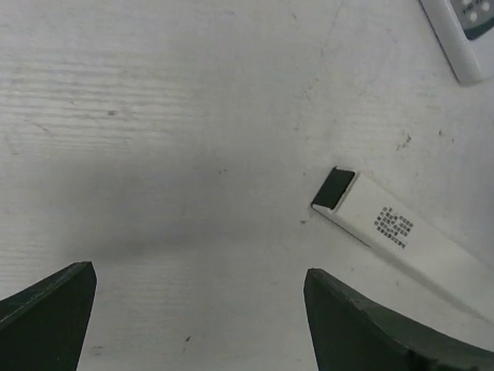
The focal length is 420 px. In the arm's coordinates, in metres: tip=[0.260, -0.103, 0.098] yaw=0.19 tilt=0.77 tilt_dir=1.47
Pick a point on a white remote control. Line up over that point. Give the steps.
White remote control: pixel (484, 14)
Spot straight below the gripper: (163, 234)
Offset right in the image ≈ 0.183 m
Offset up in the image ≈ 0.125 m
Image right, in the arm's axes = (cos(yaw), sin(yaw)) = (cos(0.19), sin(0.19)) = (0.982, 0.189)
Image up, in the arm's axes = (-sin(yaw), cos(yaw)) = (-0.189, 0.982)
Move = offset right × image right + offset up × image up = 0.183 × (0.982, 0.189) + 0.125 × (-0.189, 0.982) = (0.156, 0.157) m
Goal = tip + move = (0.260, -0.103) + (0.156, 0.157) = (0.416, 0.054) m
Distance to move = √(0.156² + 0.157²) = 0.221 m
Lined up before moving (within 0.02 m)? 0.221 ≥ 0.02, so no
